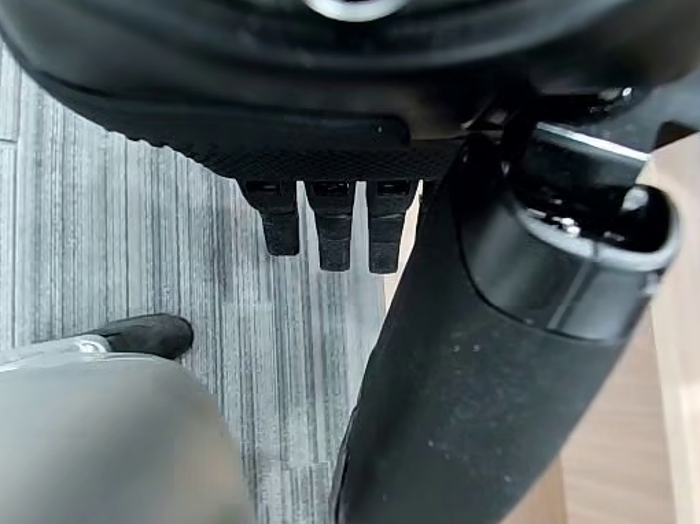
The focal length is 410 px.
3D distance between the point at (x=117, y=306) and the point at (x=417, y=137) (cm):
61.2
3D distance between the point at (x=548, y=272) and the point at (x=10, y=307) (cm):
65.3
3D distance between the point at (x=409, y=199) and the point at (x=17, y=515) (cm):
15.8
deeper of the point at (x=417, y=137) and the point at (x=17, y=515):
point at (x=17, y=515)
front-most of the point at (x=389, y=495), the point at (x=117, y=306):
point at (x=389, y=495)
depth at the point at (x=409, y=199) (cm):
13.7
camera depth of the point at (x=10, y=307) (cm):
53.2
estimated depth of the point at (x=548, y=272) (cm):
5.2
